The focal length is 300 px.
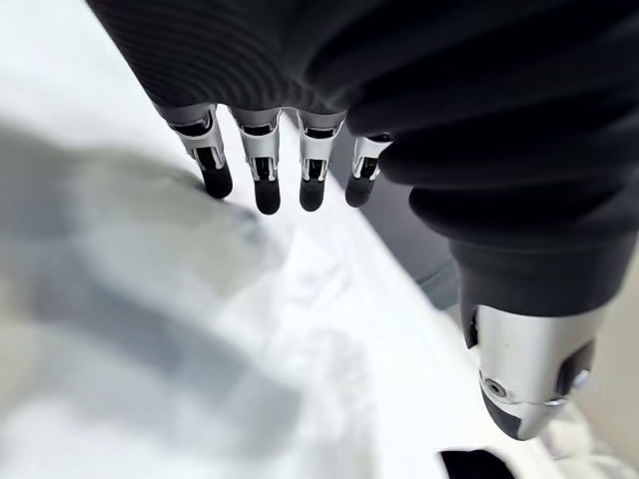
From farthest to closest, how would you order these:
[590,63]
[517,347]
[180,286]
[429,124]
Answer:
[180,286]
[517,347]
[429,124]
[590,63]

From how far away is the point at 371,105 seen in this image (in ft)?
0.208

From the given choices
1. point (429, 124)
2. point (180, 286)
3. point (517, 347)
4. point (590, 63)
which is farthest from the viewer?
point (180, 286)

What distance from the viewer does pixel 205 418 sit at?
0.099m

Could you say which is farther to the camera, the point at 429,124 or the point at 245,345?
the point at 245,345

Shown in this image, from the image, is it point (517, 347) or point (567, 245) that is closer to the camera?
point (567, 245)

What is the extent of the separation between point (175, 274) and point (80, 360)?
1.91 inches

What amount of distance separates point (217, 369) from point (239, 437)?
25 mm

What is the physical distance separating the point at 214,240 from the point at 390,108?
0.126 metres

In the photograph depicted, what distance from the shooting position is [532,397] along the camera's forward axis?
0.309 feet

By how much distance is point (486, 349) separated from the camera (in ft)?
0.315

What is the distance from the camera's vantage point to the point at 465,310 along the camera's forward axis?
9.6 cm

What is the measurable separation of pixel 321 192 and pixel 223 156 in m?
0.055

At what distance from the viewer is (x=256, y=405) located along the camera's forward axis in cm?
11.9

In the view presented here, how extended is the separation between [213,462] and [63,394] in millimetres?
46

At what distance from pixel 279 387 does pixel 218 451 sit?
4.1 centimetres

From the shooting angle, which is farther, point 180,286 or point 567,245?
point 180,286

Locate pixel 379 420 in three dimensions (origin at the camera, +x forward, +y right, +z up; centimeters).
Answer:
(19.2, 3.3, -11.0)

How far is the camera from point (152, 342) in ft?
0.328

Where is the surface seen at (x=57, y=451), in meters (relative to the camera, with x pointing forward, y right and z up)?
(0.067, -0.061, -0.046)

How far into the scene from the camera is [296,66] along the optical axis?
65mm

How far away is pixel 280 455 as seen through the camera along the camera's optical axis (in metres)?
0.114

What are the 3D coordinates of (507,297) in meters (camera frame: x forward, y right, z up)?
(0.079, 0.047, -0.013)
